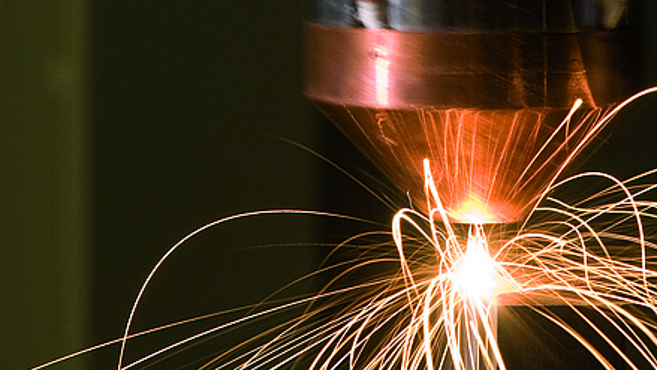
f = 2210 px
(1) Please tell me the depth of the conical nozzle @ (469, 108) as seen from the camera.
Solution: about 39.0 cm
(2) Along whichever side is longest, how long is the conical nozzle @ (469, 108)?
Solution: about 5.7 cm
